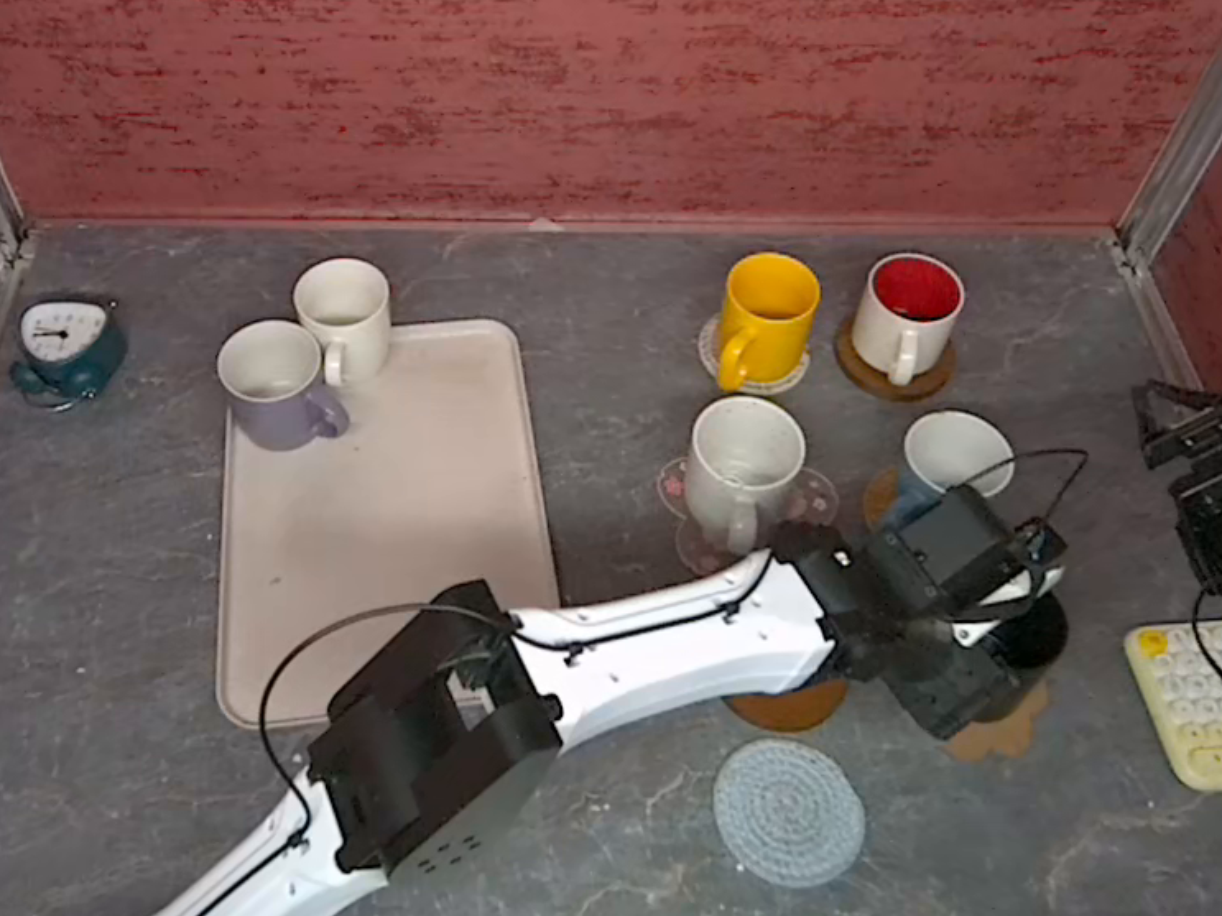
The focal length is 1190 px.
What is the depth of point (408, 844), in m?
0.55
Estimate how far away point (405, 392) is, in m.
1.11
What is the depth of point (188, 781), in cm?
88.4
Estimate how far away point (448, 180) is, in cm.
122.5
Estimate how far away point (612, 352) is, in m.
1.15
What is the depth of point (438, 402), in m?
1.10
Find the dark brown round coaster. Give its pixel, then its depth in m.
(846, 356), 1.125 m
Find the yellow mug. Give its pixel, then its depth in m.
(770, 300), 1.090 m
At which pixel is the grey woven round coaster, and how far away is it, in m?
(785, 814), 0.862 m
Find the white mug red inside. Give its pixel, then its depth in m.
(911, 303), 1.091 m
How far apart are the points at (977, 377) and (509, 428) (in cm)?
45.0
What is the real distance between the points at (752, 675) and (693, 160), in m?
0.68
